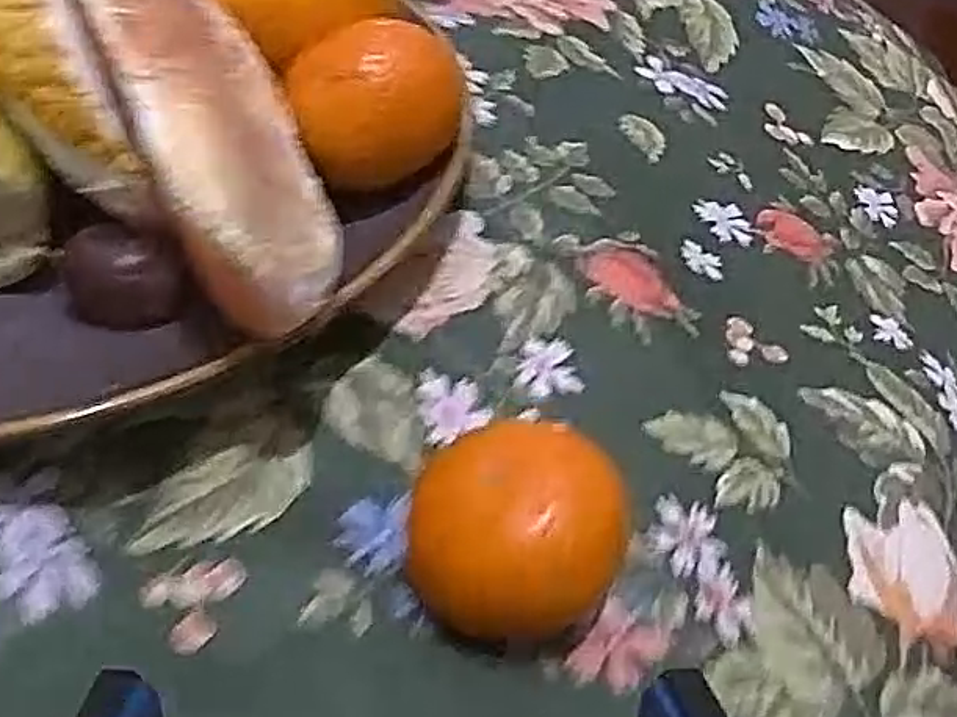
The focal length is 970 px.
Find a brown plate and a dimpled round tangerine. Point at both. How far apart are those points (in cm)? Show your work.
Brown plate: at (27, 390), depth ≈ 15.3 cm
Dimpled round tangerine: at (519, 531), depth ≈ 13.4 cm
Gap across the image ≈ 8.2 cm
Depth gap = 15.3 − 13.4 = 1.9 cm
Distance = √(gap across the image² + depth gap²) = √(8.2² + 1.9²) = 8.4 cm
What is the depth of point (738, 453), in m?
0.173
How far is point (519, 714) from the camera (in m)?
0.143
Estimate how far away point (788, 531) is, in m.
0.167
